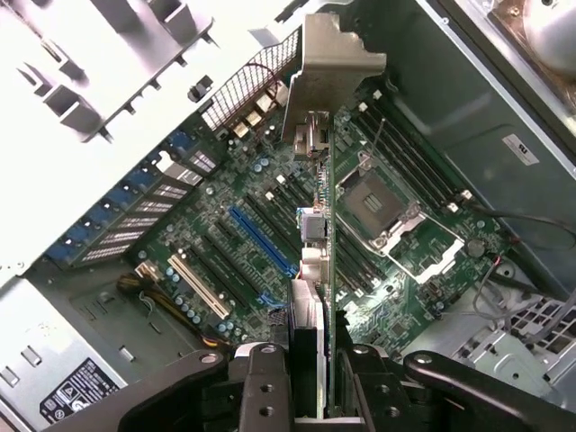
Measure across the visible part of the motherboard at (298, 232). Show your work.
Physical size ~ 31.6 cm
Edges: (197, 325), (412, 129)
Size in the image = sqrt((412 - 197)**2 + (325 - 129)**2) = 291 px
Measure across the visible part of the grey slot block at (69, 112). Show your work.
Physical size ~ 3.1 cm
Edges: (60, 122), (81, 100)
Size in the image = sqrt((81 - 60)**2 + (122 - 100)**2) = 30 px
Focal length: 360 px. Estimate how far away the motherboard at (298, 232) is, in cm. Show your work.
Depth = focal length * physical size / size in the image = 360 * 31.6 / 291 = 39.1 cm
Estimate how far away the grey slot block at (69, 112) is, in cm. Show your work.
Depth = focal length * physical size / size in the image = 360 * 3.1 / 30 = 37.2 cm
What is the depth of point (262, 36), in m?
0.241
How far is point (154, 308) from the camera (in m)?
0.352
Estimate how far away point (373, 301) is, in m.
0.387
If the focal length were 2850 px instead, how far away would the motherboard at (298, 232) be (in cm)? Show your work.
Depth = focal length * physical size / size in the image = 2850 * 31.6 / 291 = 309.5 cm
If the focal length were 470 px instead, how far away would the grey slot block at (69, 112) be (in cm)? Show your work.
Depth = focal length * physical size / size in the image = 470 * 3.1 / 30 = 48.6 cm
